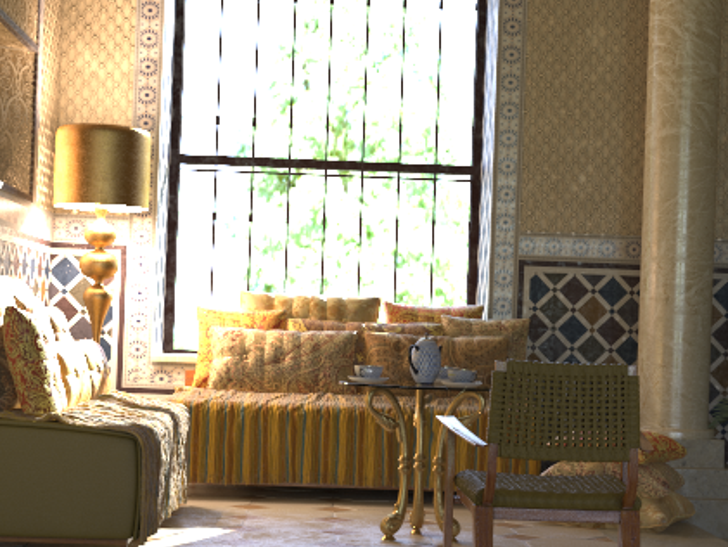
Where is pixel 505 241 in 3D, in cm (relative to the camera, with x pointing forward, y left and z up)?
(1294, -120, 27)

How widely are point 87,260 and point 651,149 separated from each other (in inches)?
179

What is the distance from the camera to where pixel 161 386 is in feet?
42.0

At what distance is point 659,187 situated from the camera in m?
12.2

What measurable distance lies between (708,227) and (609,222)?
3.49ft

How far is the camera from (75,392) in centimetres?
908

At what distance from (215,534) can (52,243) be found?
13.5 ft

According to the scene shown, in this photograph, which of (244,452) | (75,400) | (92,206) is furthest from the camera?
(92,206)

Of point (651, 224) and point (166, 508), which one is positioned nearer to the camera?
point (166, 508)

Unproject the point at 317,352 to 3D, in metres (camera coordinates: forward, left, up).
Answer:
(12.10, 0.37, -0.62)

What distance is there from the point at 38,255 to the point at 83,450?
169 inches

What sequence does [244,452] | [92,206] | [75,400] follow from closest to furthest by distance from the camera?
[75,400] < [244,452] < [92,206]

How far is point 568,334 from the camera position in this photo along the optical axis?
12.9 metres

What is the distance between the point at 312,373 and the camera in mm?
12046

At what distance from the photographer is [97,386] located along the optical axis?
10.0m

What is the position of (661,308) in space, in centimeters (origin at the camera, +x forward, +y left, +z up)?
(1209, -235, -28)

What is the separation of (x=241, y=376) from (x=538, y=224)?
9.46ft

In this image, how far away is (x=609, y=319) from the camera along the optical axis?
13.0 metres

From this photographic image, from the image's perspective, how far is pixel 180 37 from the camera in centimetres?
1387

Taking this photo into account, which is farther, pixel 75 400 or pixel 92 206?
pixel 92 206

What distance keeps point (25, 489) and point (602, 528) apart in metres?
4.20

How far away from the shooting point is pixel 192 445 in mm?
11473

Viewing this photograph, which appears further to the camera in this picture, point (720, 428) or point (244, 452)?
point (720, 428)
